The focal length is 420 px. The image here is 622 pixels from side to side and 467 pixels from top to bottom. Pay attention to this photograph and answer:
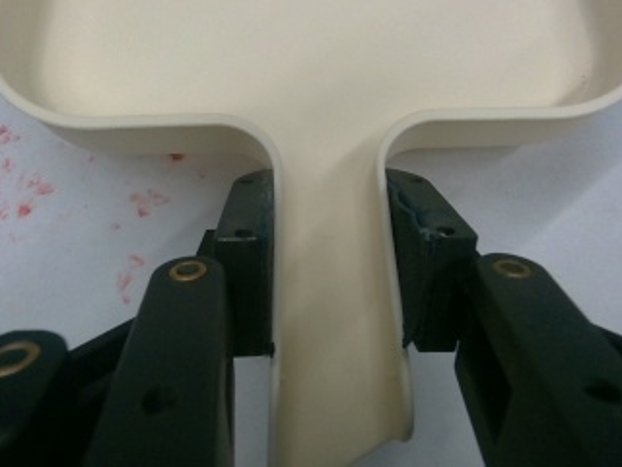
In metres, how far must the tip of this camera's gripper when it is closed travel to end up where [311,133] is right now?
0.022

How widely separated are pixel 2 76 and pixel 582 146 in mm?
161

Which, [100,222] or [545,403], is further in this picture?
[100,222]

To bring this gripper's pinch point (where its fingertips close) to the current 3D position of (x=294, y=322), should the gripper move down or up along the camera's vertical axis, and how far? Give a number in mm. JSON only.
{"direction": "down", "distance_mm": 25}

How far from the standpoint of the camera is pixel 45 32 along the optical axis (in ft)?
0.366

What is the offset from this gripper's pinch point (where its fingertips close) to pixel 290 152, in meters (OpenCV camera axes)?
(-0.009, -0.016, 0.001)

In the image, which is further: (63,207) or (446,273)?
(63,207)

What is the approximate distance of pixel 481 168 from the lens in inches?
5.27

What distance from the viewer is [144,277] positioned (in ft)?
0.425

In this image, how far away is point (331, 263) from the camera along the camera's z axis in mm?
103

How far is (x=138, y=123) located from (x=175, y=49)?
35 mm

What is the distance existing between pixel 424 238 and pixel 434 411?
0.229 ft

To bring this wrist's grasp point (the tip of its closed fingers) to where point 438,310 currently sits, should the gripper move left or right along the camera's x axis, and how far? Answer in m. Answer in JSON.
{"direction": "right", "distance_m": 0.020}

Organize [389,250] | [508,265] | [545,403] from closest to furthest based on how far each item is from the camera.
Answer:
[545,403], [508,265], [389,250]

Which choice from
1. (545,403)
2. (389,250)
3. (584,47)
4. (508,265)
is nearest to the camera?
(545,403)

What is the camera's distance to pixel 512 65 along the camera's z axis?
11.4 centimetres

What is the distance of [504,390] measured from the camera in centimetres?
6.4

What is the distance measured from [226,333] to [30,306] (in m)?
0.100

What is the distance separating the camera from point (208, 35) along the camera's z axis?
117 mm

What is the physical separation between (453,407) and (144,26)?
140 millimetres

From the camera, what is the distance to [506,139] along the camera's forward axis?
0.350ft

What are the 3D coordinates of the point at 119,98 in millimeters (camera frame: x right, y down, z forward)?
(-51, -36, 111)

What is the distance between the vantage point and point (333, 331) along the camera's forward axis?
0.097m

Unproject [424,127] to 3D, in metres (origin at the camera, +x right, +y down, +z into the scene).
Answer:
(0.027, -0.025, 0.101)

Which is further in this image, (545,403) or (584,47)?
(584,47)

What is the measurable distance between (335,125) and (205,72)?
0.126ft

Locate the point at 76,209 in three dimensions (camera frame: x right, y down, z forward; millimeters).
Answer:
(-75, -8, 134)
